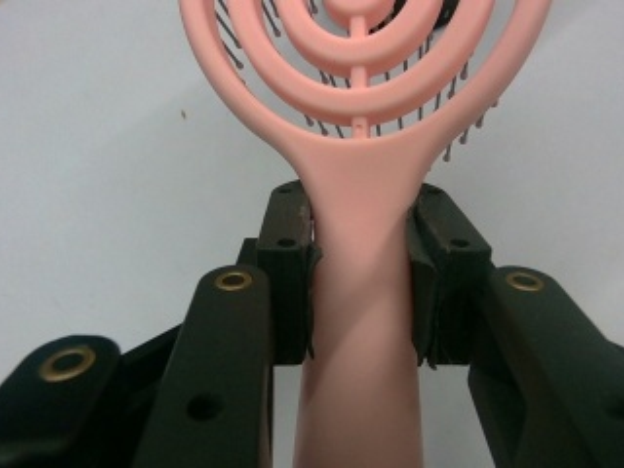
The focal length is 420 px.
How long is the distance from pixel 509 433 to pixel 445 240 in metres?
0.03

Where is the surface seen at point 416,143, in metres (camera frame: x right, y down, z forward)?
(0.025, -0.022, 0.100)

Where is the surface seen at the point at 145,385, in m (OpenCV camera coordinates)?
(-0.027, 0.024, 0.069)

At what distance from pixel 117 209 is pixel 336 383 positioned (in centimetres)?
14.3

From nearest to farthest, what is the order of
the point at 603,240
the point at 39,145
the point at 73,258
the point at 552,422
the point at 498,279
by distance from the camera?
1. the point at 552,422
2. the point at 498,279
3. the point at 603,240
4. the point at 73,258
5. the point at 39,145

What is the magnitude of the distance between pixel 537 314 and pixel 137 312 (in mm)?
148

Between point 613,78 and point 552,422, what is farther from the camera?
point 613,78

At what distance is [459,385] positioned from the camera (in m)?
0.14

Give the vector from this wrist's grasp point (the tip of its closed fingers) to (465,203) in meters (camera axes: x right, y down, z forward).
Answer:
(0.049, -0.014, 0.060)

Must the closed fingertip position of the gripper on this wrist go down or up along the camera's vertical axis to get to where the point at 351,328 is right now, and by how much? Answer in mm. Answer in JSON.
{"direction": "down", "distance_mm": 19}

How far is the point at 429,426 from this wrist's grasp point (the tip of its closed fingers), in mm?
70

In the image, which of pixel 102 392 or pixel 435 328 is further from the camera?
pixel 435 328

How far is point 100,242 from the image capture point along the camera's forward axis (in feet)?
0.61

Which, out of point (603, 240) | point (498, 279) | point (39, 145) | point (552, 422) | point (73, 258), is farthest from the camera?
point (39, 145)

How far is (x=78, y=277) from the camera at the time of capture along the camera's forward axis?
180 millimetres

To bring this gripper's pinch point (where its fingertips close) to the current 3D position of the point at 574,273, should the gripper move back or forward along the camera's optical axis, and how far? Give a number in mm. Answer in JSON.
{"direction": "forward", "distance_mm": 41}

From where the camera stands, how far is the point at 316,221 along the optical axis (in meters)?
0.10

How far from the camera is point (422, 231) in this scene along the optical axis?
3.61 inches

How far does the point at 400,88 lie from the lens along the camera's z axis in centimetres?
10.0

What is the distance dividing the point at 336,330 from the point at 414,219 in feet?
0.10

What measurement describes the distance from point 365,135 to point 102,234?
5.42 inches

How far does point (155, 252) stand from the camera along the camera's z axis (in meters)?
0.18

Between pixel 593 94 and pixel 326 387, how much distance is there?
0.18 meters

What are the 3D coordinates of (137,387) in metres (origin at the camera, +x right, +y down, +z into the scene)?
(-0.028, 0.024, 0.068)

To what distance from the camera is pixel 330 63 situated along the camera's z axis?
102 millimetres

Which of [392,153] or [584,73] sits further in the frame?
[584,73]

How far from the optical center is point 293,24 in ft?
0.34
